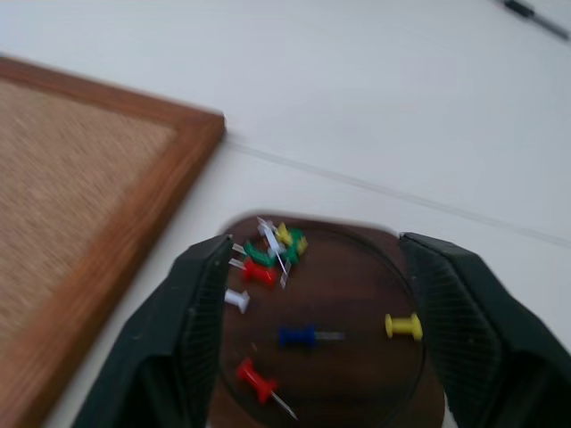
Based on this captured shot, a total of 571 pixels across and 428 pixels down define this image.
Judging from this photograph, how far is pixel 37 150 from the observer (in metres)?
0.18

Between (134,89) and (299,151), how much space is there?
117mm

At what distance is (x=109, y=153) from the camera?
0.18 m

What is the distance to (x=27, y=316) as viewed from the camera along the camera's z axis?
128 millimetres

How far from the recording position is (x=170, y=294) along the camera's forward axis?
0.07m

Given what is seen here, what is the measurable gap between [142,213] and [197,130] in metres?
0.06

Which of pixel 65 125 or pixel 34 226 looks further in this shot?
pixel 65 125

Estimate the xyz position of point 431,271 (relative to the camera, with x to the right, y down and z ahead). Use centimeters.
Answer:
(3.5, 1.4, 8.3)

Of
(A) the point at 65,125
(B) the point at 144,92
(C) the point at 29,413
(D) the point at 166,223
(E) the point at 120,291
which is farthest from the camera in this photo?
(B) the point at 144,92

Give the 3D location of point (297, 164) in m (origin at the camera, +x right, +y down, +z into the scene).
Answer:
(0.009, -0.029, 0.207)

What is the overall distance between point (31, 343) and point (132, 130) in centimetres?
11.6

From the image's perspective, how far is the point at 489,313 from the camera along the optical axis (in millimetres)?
63

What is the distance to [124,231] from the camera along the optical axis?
15.3 centimetres

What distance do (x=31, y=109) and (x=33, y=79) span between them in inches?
1.08

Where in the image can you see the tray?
(358, 298)

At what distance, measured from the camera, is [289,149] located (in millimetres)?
213

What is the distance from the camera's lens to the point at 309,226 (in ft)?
0.56

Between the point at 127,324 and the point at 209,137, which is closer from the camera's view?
the point at 127,324
